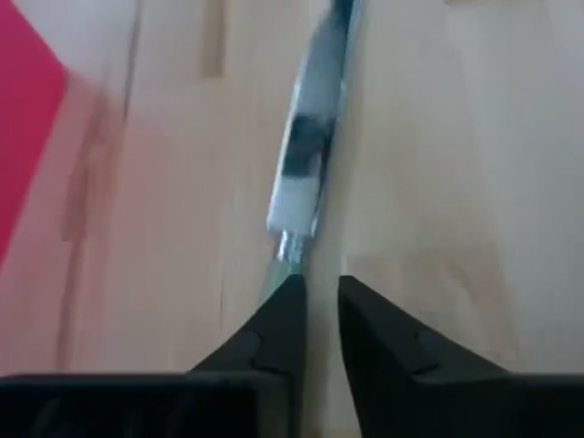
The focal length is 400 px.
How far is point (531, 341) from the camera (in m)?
0.105
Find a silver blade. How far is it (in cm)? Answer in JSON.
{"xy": [319, 91], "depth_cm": 14.4}
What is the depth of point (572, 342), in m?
0.102
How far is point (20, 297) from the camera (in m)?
0.148
